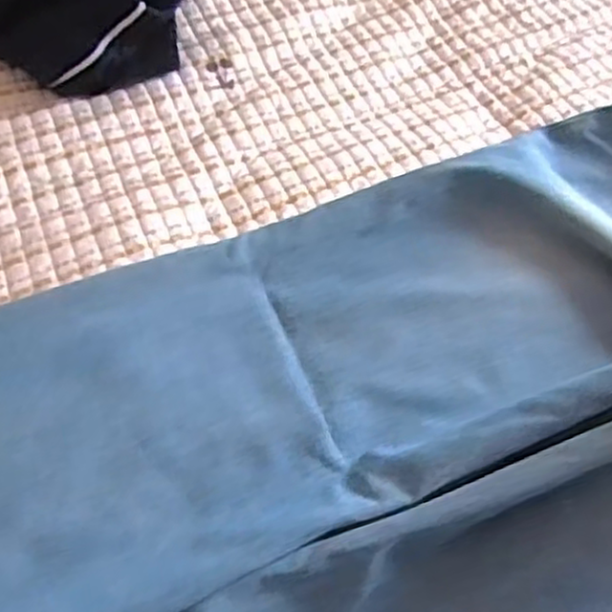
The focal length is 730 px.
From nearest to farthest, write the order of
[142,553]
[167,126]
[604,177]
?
[142,553]
[604,177]
[167,126]

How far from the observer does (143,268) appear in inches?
18.48

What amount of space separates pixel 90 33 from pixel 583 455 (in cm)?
48.0

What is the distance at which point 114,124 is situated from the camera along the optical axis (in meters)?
0.574

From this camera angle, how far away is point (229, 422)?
0.436m

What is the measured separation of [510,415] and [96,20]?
0.437m

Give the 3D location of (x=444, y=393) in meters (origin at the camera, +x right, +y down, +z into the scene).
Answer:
(0.087, 0.054, 0.452)

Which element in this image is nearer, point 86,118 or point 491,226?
point 491,226

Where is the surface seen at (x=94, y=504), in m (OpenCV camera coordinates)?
(-0.111, 0.106, 0.415)

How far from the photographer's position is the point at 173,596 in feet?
1.309

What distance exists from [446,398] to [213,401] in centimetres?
14.1

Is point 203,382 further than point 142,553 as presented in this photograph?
Yes

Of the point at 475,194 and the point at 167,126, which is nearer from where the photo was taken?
the point at 475,194

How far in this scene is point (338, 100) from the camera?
1.933 ft

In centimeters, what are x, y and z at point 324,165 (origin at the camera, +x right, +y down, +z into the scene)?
(1.5, -10.3, 53.6)

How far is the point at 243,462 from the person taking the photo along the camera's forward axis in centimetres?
42.9

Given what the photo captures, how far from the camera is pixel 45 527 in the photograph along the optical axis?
0.410m

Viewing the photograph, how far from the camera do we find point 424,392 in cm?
45.1

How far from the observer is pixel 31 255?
19.64 inches

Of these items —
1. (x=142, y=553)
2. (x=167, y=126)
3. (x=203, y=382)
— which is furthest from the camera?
(x=167, y=126)

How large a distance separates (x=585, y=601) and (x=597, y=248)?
21.9 centimetres

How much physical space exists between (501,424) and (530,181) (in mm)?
175

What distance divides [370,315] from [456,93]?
23.9cm
